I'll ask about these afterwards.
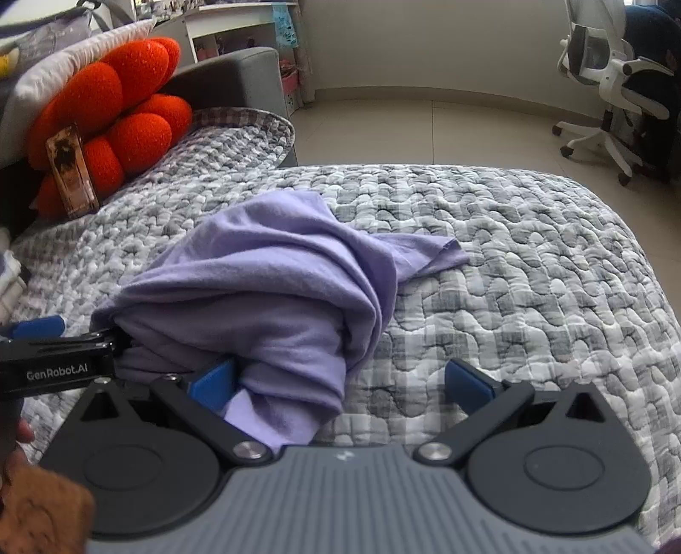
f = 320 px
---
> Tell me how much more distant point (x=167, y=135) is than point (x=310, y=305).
~28.1 cm
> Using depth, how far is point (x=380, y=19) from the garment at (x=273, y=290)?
~186.8 cm
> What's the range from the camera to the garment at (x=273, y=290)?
~12.8 cm
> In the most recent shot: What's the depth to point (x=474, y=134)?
~122.0 cm
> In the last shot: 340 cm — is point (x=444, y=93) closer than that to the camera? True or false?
true
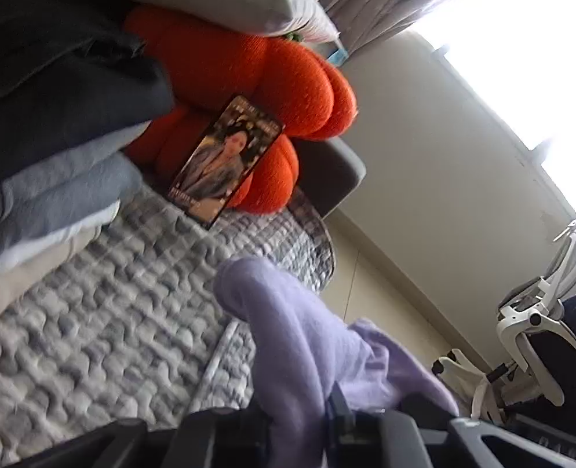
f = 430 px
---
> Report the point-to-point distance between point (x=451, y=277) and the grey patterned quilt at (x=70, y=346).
~222.1 cm
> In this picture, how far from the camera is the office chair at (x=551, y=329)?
~147.7 cm
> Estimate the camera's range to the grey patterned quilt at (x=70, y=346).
~26.9 cm
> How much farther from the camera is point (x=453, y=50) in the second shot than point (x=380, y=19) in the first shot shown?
74.5 cm
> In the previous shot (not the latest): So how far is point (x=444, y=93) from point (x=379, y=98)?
~39.2 cm
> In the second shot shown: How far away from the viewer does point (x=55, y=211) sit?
~23.4 cm
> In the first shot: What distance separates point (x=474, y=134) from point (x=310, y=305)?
~141.3 cm
